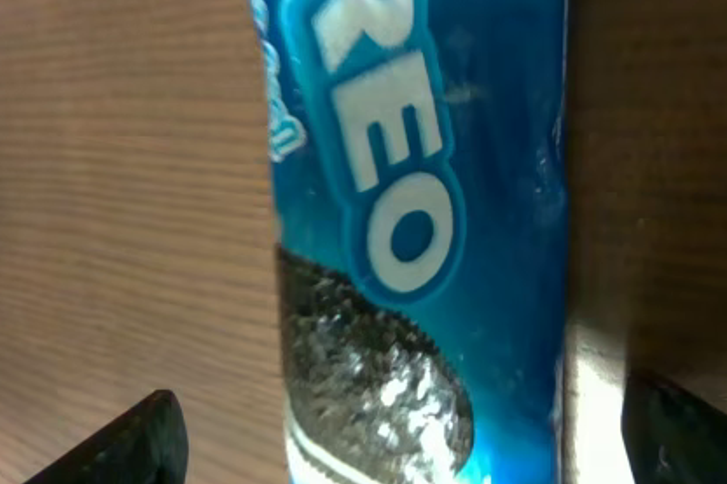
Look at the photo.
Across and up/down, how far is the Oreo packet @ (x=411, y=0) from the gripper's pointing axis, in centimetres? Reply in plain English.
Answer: It's 0.3 centimeters right and 6.7 centimeters up.
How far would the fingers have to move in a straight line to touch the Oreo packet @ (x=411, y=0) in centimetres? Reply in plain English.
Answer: That's about 6.7 centimeters.
